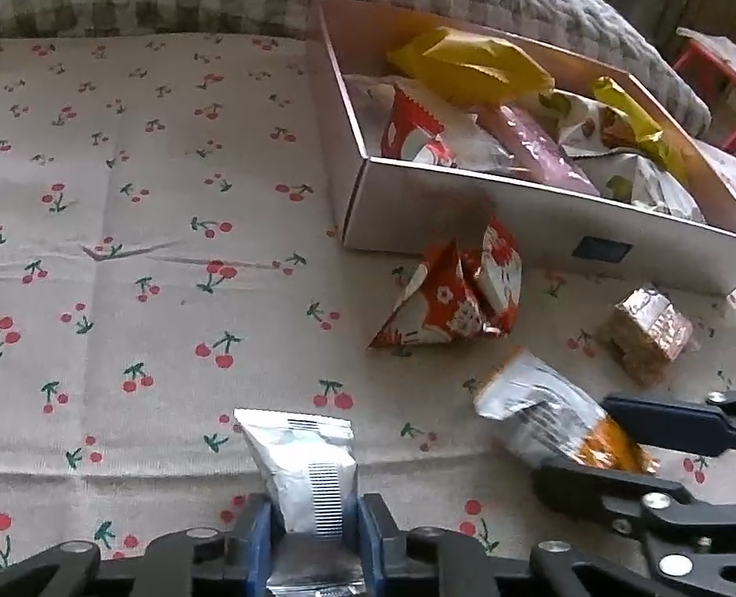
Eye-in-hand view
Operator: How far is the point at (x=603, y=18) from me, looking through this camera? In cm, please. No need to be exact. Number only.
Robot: 45
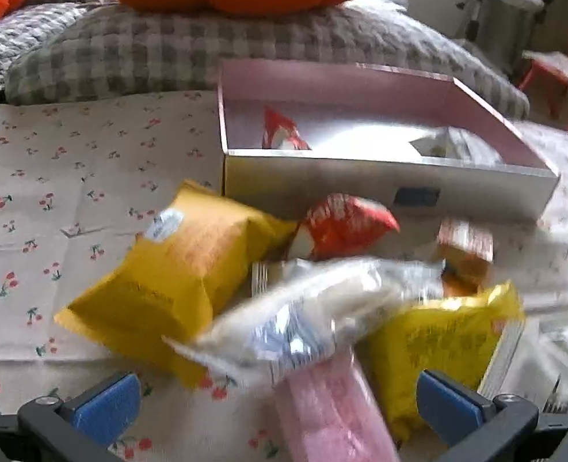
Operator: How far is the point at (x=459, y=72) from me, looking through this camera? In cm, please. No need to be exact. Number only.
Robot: 48
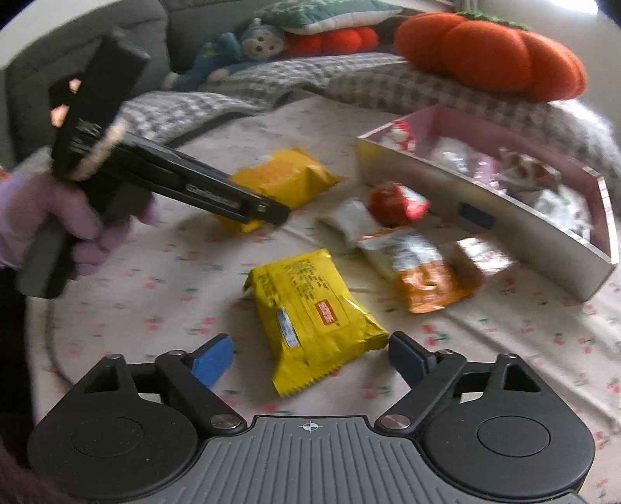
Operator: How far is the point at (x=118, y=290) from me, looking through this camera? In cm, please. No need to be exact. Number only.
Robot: 21
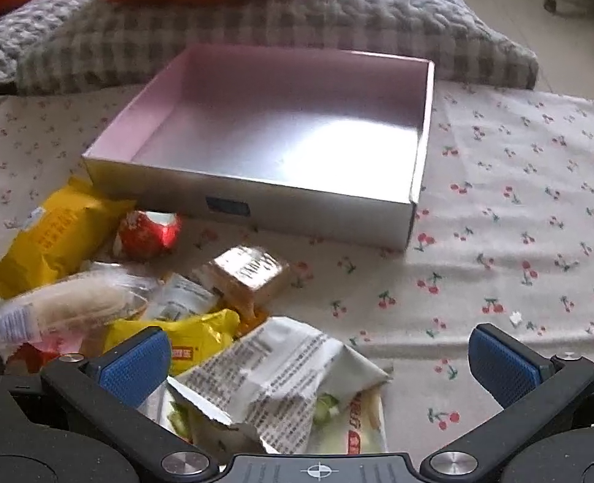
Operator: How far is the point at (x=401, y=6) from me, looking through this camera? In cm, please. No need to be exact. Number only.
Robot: 44
